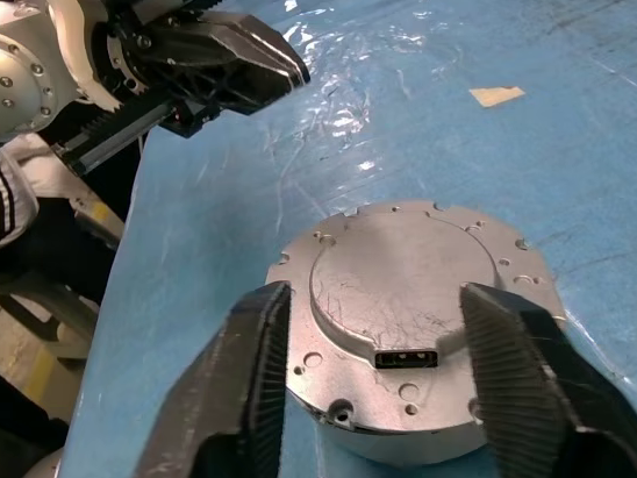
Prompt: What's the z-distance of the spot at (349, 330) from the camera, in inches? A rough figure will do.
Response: 5 in.

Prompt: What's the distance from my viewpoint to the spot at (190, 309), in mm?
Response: 230 mm.

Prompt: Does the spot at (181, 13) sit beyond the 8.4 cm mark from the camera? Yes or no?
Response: Yes.

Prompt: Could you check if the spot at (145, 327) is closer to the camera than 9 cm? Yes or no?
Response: No.

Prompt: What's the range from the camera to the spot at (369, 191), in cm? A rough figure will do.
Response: 25 cm.

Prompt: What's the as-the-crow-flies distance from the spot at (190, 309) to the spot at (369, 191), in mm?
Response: 111 mm.

